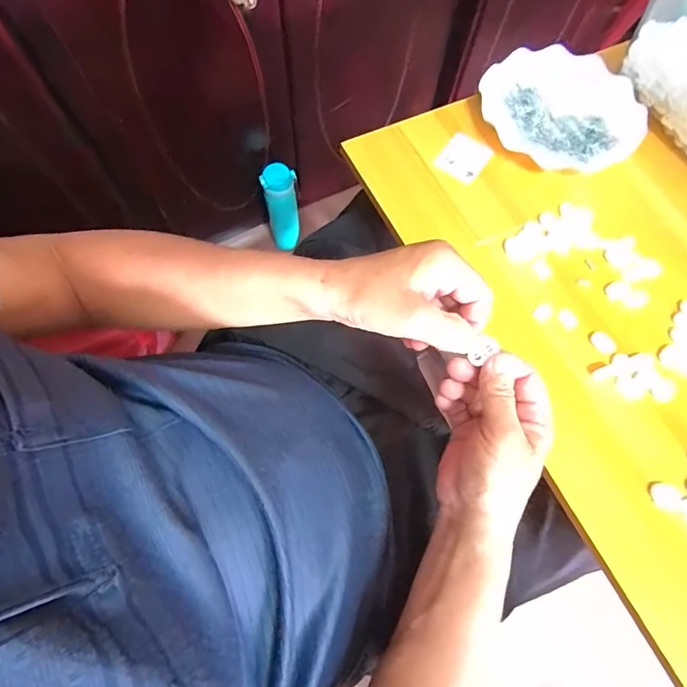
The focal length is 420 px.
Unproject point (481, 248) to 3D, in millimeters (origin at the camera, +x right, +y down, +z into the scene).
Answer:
(147, -101, 450)

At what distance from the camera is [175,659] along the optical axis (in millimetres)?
181

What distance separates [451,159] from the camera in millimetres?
484

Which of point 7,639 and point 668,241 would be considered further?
point 668,241

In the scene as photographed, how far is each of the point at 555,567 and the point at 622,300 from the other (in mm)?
281

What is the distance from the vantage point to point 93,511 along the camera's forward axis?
0.193 metres

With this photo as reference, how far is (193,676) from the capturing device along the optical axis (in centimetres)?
18.3

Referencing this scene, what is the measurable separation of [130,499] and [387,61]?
84.4 centimetres

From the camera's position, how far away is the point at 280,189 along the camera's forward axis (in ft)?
2.696

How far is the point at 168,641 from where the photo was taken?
0.184m

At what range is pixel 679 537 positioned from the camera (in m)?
0.351

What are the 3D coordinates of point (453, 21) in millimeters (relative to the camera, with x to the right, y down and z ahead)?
(199, -580, 759)

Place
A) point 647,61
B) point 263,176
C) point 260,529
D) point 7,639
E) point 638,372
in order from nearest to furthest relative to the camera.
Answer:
point 7,639
point 260,529
point 638,372
point 647,61
point 263,176

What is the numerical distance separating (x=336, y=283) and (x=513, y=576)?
0.348m

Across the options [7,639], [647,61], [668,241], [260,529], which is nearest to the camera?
[7,639]

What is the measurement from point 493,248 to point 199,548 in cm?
38.8

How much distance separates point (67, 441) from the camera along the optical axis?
0.654ft

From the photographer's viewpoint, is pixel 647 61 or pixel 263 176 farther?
pixel 263 176

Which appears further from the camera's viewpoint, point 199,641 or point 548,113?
point 548,113

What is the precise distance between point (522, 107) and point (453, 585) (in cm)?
52.0

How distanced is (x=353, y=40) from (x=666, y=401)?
721mm

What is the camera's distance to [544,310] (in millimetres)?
420

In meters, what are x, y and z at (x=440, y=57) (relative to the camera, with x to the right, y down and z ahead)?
(0.187, -0.550, 0.810)
